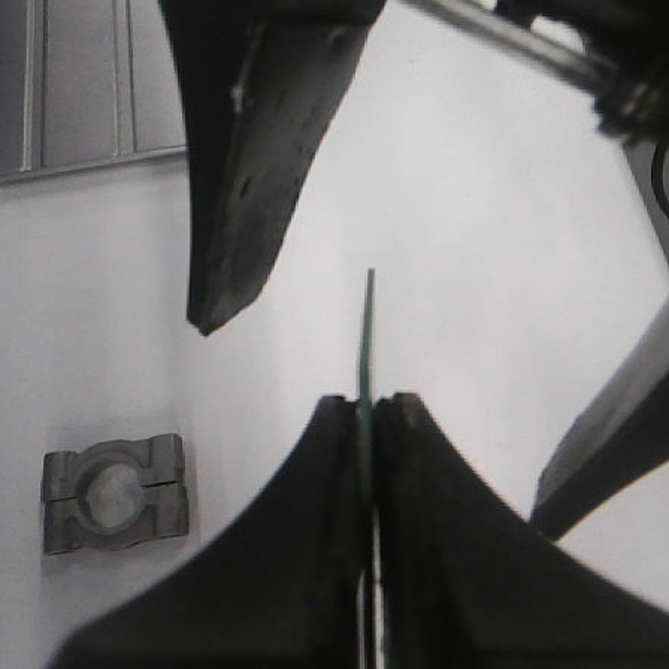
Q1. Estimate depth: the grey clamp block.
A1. Looks like 11.2 inches.

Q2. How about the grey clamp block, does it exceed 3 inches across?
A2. nope

